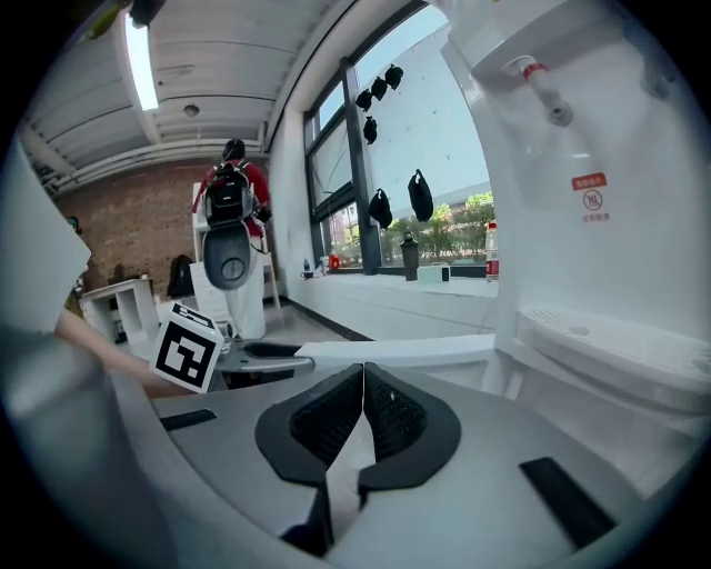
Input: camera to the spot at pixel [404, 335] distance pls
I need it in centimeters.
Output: 67.5
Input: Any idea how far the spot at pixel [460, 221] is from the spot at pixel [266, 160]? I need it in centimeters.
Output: 324.8
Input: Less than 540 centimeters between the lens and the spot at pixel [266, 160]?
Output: yes
